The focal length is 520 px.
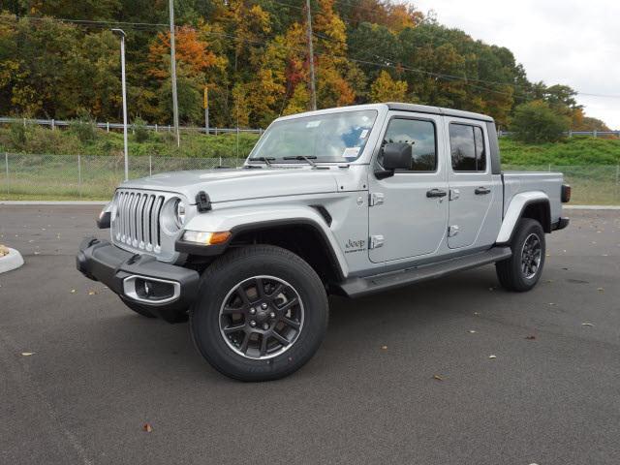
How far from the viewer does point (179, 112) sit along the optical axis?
45188 mm

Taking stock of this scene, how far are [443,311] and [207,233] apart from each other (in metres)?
3.11

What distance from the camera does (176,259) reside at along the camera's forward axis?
3396 millimetres

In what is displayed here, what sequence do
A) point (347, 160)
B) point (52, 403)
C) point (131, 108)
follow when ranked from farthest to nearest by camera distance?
point (131, 108) → point (347, 160) → point (52, 403)

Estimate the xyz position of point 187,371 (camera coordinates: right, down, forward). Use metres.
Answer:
(-0.90, 1.02, 3.78)

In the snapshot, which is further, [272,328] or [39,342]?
[39,342]

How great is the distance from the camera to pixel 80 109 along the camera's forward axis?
40.4 meters

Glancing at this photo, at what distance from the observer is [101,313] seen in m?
5.24

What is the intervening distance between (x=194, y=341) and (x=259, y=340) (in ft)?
1.49

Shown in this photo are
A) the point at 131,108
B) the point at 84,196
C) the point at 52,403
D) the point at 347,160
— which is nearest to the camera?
the point at 52,403

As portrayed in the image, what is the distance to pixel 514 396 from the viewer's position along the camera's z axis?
3.37m

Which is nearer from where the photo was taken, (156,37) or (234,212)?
(234,212)

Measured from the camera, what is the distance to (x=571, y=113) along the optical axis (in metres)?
75.4

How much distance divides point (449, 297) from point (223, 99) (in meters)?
48.2

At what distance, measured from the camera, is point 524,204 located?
5824 millimetres

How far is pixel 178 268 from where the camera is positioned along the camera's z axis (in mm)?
3266

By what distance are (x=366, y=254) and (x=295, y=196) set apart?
851 millimetres

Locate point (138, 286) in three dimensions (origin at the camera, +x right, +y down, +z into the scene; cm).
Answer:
(-112, 35, 336)

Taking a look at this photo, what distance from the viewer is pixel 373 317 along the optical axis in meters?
5.21

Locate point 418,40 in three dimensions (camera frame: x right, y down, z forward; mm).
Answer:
(13985, -24676, 66250)

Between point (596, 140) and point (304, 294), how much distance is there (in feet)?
170

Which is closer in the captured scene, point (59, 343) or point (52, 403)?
point (52, 403)

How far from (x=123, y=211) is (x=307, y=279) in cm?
159
